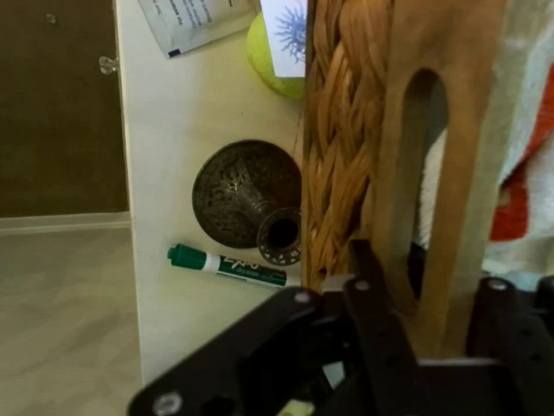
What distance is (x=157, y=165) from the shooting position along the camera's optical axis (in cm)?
32.2

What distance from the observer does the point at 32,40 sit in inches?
46.35

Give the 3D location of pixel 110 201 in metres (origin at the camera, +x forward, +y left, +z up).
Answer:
(1.400, 0.527, 0.021)

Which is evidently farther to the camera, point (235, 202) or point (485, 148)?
point (235, 202)

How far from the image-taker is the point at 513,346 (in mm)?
88

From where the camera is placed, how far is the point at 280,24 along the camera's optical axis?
0.258 m

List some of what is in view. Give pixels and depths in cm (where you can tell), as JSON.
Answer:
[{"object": "basket", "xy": [344, 132]}, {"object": "dark candlestick", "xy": [246, 193], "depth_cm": 32.7}, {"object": "green marker", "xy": [229, 266], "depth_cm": 35.4}]

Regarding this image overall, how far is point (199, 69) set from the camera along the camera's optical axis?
0.308 meters

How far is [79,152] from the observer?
131.5cm

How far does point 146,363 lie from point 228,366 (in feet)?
1.045

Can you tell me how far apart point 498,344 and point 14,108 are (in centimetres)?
139.0

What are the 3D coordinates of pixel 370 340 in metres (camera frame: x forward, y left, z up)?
(0.094, -0.021, -0.030)

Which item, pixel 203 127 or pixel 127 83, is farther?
pixel 203 127

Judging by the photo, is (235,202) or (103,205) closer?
(235,202)

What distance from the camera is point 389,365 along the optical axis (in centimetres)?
8.5

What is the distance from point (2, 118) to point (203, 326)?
112.8 centimetres

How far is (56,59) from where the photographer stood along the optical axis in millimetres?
1210

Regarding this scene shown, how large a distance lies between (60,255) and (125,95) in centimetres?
98.4
